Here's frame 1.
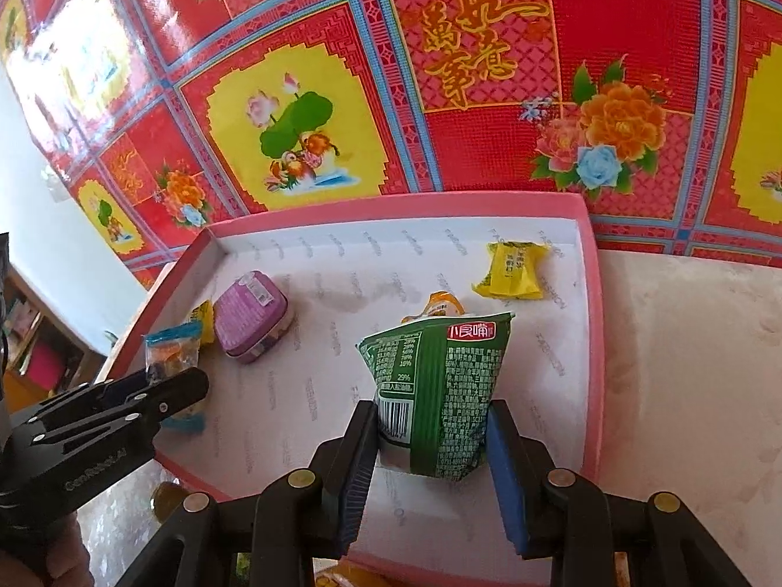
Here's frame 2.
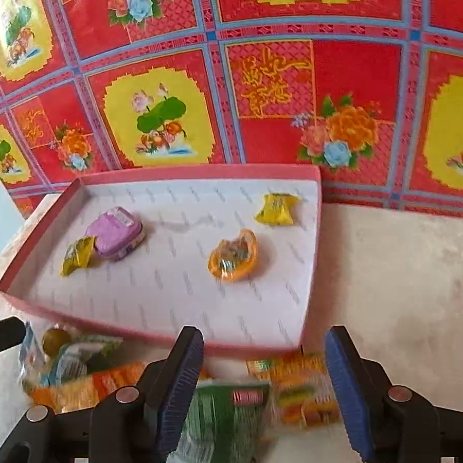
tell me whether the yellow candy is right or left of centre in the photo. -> left
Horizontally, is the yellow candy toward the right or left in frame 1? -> right
